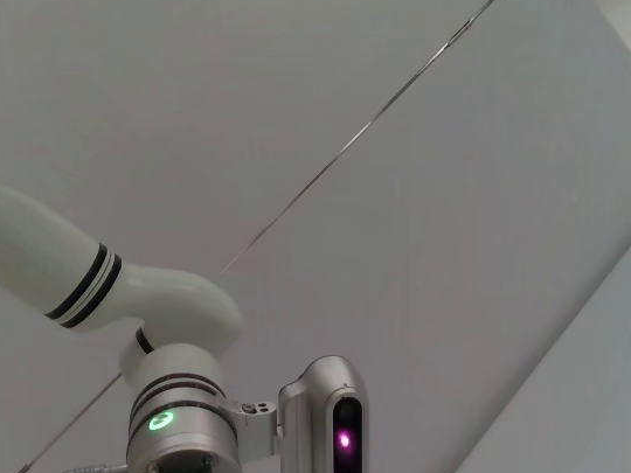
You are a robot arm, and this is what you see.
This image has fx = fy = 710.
**Need depth of the spot at (423, 63) from the camera.**
Approximately 806 millimetres

**Camera-wise, the spot at (1, 447) or the spot at (381, 175), which is closer?**
The spot at (1, 447)

**How far does the spot at (221, 275) lie from the point of view of this shot?**
Approximately 720 millimetres

**For this image, determine the depth of the spot at (74, 119).**
Approximately 682 millimetres

**I'm checking: the spot at (1, 94) further than 270 millimetres from the camera?**
Yep

**From this vantage point, how far off is the spot at (250, 286)?**
Approximately 729 millimetres

